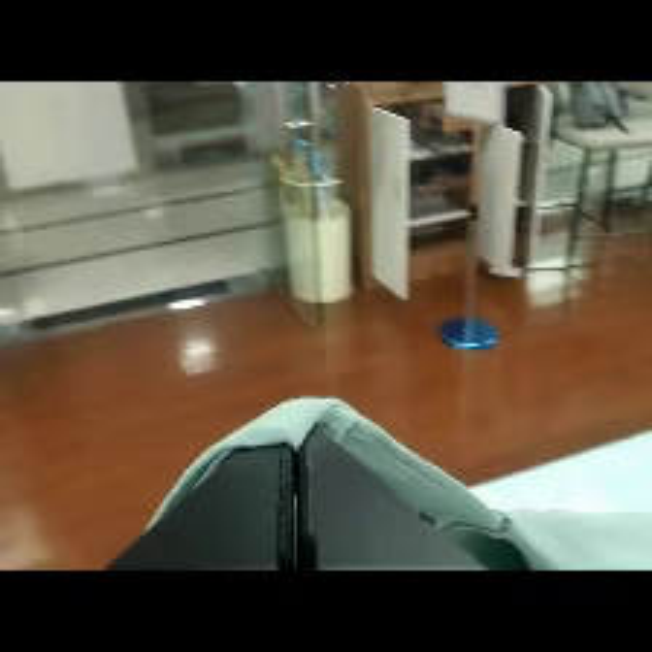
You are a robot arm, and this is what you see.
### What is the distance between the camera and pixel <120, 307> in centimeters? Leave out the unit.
302

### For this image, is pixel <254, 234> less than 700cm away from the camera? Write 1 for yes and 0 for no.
1

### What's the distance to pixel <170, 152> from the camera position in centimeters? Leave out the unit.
282

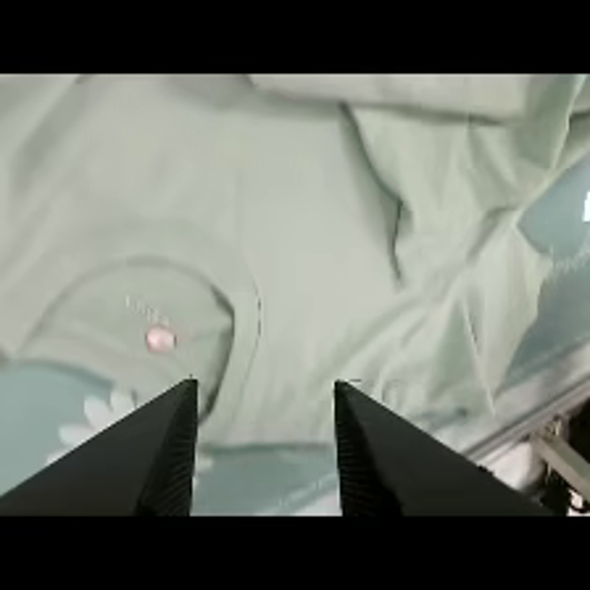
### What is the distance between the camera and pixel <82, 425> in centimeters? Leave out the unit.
37

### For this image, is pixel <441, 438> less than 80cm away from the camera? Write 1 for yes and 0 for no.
1

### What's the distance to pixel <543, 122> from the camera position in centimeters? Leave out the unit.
52

